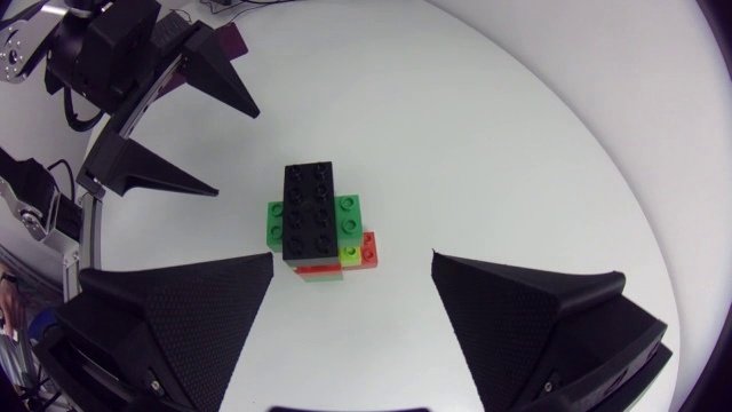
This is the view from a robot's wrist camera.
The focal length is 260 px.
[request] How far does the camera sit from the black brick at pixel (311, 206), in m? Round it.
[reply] Approx. 0.15 m.
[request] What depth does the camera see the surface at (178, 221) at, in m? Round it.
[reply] Approx. 0.27 m.
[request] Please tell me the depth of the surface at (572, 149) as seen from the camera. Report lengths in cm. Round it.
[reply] Approx. 33 cm.
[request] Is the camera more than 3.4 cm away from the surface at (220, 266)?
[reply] Yes.
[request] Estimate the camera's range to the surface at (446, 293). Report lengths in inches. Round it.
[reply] Approx. 4 in.
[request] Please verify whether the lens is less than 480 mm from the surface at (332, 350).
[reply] Yes.
